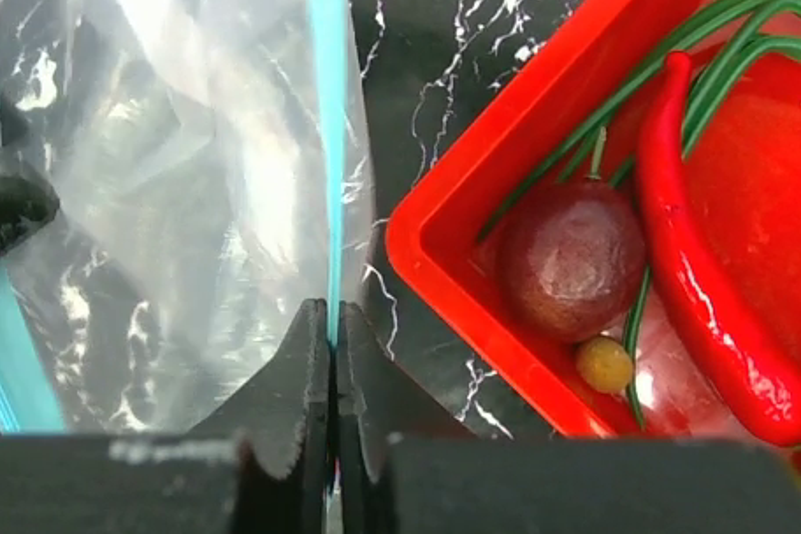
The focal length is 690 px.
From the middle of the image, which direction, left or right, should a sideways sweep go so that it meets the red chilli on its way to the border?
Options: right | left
right
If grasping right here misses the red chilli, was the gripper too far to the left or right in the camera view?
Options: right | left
left
